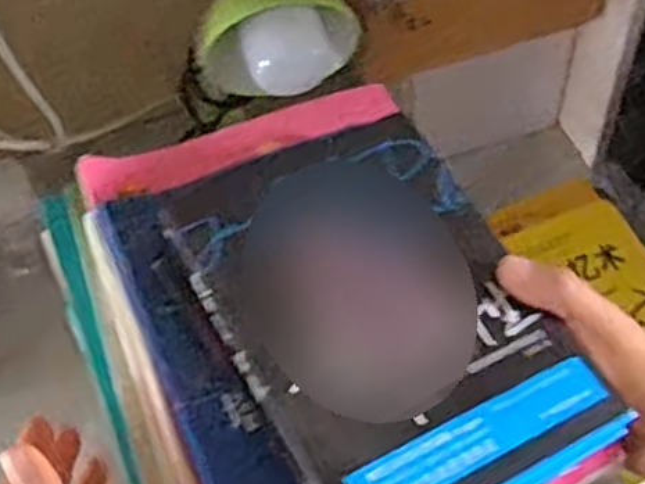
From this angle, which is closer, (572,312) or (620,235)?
(572,312)

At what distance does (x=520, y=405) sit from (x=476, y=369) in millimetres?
28

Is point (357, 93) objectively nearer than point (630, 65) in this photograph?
Yes

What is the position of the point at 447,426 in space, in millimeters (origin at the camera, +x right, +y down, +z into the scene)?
(50, 72, 367)

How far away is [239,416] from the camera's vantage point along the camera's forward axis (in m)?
0.398

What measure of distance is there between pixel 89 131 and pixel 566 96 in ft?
1.442

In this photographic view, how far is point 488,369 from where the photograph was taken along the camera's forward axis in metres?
0.400

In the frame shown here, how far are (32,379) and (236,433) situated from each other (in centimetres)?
42.4

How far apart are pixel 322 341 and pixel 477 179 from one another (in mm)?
583

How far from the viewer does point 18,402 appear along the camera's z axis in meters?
0.766

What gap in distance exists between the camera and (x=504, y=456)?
1.208ft

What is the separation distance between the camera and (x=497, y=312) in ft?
1.339

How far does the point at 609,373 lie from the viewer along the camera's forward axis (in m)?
0.407

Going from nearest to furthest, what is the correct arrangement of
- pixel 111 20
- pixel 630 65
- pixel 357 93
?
1. pixel 357 93
2. pixel 111 20
3. pixel 630 65

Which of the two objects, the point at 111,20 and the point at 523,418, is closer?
the point at 523,418

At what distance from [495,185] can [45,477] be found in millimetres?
644

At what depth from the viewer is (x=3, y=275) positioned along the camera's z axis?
0.773 metres

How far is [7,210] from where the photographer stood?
76.7cm

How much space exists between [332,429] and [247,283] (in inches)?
2.94

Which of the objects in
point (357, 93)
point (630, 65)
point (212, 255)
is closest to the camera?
point (212, 255)

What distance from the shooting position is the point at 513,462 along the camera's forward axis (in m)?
0.370

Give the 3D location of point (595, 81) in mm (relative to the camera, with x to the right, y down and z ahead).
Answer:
(255, -149, 821)

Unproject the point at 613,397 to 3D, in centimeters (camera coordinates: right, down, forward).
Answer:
(12.3, 6.5, 38.4)
